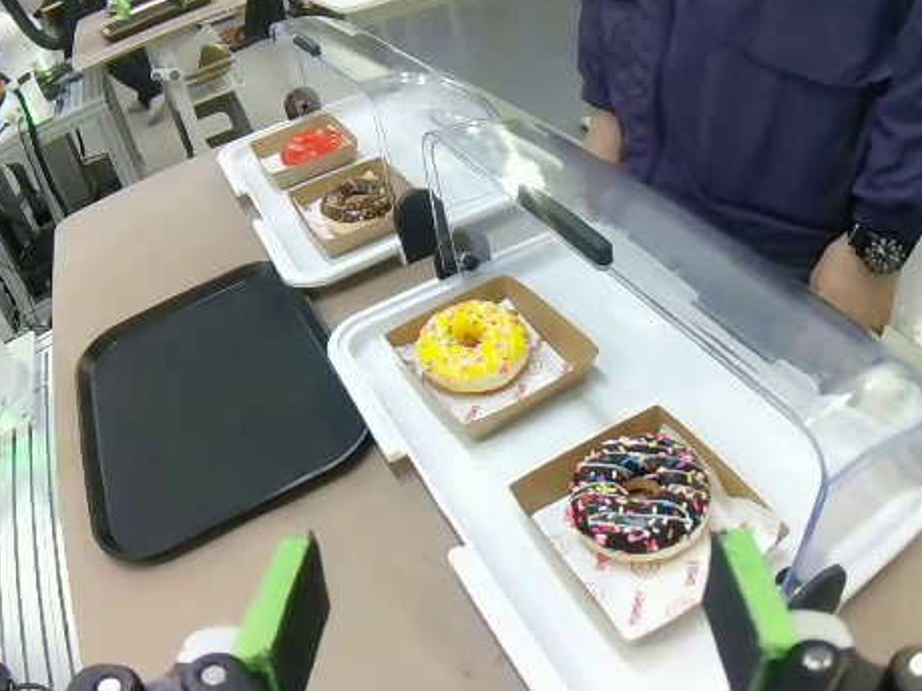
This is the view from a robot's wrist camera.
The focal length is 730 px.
[request] Starting a slow upward pan at the bottom of the picture, which would a viewer see before the other: the yellow donut at pixel <475, 344> or the sprinkled chocolate donut at pixel <639, 491>?
[reply] The sprinkled chocolate donut.
[request] An arm moving in from the image's left side grabs the first object it reaches horizontally. Which is it, the yellow donut at pixel <475, 344> or the sprinkled chocolate donut at pixel <639, 491>?
[reply] The yellow donut.
[request] After mirroring the image horizontally, which of the two has the smaller x coordinate, the sprinkled chocolate donut at pixel <639, 491> or the yellow donut at pixel <475, 344>?
[reply] The sprinkled chocolate donut.
